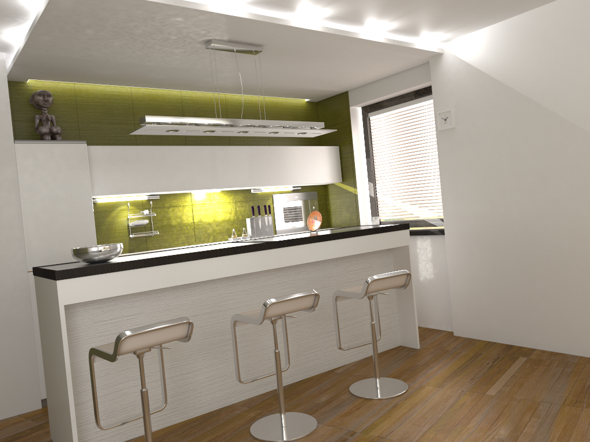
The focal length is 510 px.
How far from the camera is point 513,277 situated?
14.3 feet

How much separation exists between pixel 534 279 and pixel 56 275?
3589 millimetres

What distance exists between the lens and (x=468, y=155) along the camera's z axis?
15.2ft

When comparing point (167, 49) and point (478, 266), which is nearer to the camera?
point (167, 49)

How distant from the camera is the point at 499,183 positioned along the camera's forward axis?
173 inches

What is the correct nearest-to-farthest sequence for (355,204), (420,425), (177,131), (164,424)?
(420,425) → (164,424) → (177,131) → (355,204)

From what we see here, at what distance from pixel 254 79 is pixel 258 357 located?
8.86 ft

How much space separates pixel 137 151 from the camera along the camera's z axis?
4.64 meters

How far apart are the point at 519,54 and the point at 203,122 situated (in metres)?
2.61

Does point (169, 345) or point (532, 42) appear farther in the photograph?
point (532, 42)

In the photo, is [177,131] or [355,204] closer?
[177,131]

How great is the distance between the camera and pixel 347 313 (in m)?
4.37

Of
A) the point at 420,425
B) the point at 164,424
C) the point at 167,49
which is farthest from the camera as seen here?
the point at 167,49

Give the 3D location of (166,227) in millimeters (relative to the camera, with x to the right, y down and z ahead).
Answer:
(-1290, 66, 5117)

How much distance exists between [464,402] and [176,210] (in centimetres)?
324

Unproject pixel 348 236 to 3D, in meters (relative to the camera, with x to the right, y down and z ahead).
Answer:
(0.43, 0.13, 4.13)

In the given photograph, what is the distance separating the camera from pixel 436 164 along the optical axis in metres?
5.27

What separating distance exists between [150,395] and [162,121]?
183 cm

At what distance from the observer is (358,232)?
4197 millimetres

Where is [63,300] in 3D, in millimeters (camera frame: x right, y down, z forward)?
(-1282, 439, 2831)

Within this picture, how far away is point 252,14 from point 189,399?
2.65 meters

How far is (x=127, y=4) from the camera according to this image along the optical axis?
3.07m

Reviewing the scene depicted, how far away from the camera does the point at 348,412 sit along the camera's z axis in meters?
3.32
